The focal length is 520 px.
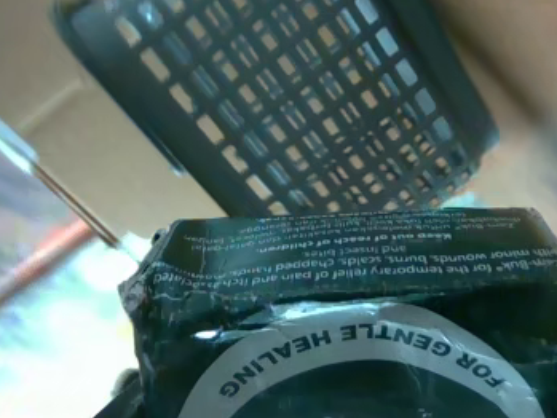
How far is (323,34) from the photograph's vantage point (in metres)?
0.46

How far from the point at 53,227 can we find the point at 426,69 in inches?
38.16

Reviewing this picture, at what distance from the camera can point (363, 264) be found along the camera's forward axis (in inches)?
2.75

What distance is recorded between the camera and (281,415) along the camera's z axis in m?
0.07

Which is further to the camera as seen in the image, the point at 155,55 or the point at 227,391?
the point at 155,55

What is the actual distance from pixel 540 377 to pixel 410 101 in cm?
46.0

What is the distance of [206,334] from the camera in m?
0.07

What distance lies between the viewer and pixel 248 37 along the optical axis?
454mm

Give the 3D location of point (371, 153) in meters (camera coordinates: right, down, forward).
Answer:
(0.094, -0.055, 0.511)

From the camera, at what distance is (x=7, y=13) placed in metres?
0.82

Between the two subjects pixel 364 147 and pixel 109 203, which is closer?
pixel 364 147

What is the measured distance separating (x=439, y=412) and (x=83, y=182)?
3.067 feet

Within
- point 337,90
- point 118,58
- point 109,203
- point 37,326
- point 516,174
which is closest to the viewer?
point 118,58

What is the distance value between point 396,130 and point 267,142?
0.13m

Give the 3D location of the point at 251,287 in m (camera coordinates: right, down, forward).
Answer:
(-0.003, 0.010, 0.069)

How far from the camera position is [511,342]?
0.07 m

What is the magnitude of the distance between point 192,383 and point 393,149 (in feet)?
1.54

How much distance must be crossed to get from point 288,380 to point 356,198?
0.47m

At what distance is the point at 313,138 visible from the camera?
49.4 cm

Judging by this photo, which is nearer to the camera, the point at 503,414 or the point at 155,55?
the point at 503,414

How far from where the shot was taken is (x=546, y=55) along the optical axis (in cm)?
31.6

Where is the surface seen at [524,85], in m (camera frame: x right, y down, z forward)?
(0.194, -0.098, 0.386)

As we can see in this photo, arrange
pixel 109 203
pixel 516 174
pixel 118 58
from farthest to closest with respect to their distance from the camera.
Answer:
pixel 109 203
pixel 516 174
pixel 118 58
